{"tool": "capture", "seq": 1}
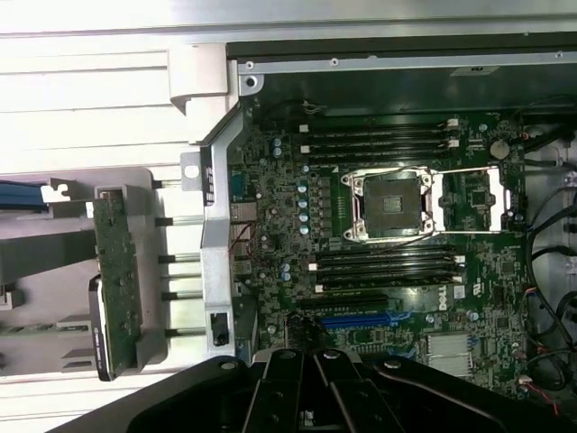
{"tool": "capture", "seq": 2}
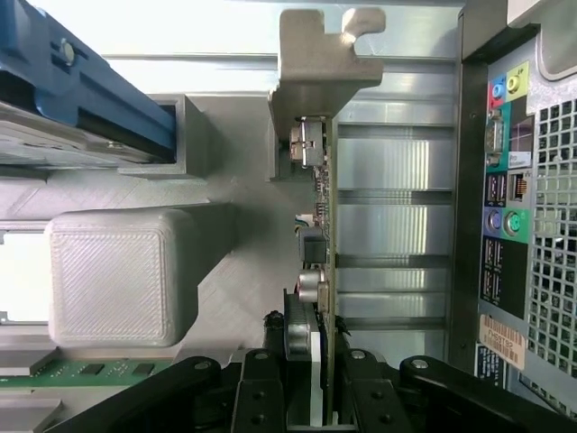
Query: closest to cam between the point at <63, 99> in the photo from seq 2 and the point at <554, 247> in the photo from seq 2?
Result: The point at <63, 99> in the photo from seq 2
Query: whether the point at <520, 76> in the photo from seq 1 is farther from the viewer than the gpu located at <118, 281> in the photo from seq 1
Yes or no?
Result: No
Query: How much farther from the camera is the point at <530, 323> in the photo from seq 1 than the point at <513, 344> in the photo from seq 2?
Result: 0.198 m
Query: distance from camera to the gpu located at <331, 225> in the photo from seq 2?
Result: 0.116 m
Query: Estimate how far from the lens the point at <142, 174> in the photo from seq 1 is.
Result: 0.368 m
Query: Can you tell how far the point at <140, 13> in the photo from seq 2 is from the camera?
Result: 0.208 m
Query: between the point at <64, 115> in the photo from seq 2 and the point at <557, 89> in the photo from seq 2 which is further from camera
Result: The point at <557, 89> in the photo from seq 2
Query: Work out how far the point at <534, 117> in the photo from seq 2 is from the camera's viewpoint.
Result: 0.160 m
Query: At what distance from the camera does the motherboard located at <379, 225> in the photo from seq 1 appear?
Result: 0.361 m
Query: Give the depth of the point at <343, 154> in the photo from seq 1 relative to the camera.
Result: 0.358 m
